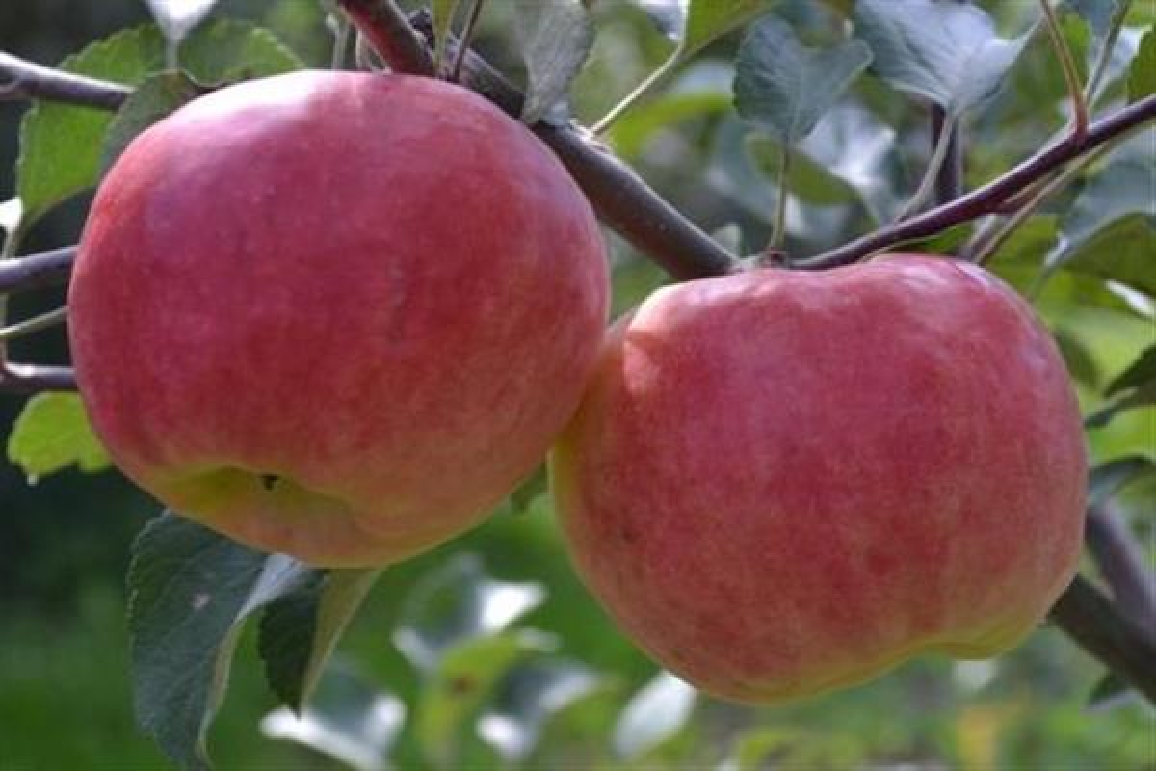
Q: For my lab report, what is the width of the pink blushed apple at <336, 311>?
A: Approx. 2.9 inches
